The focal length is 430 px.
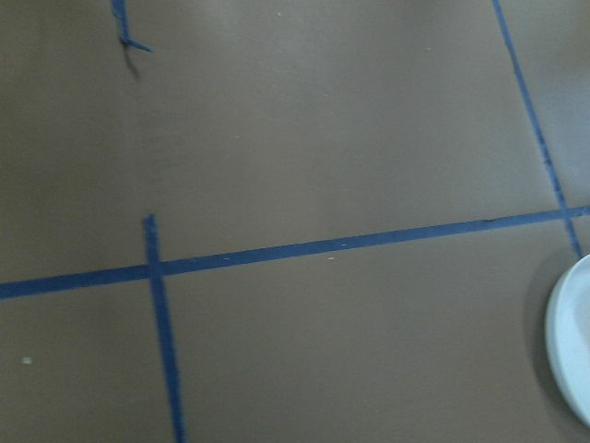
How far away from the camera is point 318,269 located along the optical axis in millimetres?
340

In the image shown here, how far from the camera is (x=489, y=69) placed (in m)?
0.454

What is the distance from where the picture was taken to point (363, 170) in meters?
0.375

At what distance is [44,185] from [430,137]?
325mm

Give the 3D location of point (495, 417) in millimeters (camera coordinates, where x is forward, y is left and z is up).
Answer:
(359, -168, -162)

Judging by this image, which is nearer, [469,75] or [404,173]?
[404,173]

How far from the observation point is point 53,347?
0.271 meters

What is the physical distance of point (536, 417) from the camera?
0.371 meters

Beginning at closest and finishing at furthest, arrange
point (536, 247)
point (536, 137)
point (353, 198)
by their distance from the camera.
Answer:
point (353, 198), point (536, 247), point (536, 137)

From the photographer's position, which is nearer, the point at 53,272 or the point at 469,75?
the point at 53,272

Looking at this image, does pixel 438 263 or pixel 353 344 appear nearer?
pixel 353 344

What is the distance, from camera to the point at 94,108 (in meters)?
0.314

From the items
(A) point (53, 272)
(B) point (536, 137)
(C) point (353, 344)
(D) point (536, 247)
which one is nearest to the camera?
(A) point (53, 272)

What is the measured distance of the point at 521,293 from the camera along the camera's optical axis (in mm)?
398

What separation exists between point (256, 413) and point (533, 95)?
42.8 centimetres

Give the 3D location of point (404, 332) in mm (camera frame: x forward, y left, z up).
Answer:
(351, -89, -89)

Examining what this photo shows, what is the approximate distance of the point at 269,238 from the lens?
0.334m

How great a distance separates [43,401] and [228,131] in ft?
0.735

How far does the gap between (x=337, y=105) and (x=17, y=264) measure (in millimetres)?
275

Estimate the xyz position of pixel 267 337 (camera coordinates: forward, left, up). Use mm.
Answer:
(316, 20, -83)

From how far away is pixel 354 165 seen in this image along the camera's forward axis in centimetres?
37.3

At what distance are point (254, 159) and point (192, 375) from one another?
0.552 ft

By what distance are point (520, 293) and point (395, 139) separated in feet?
0.605
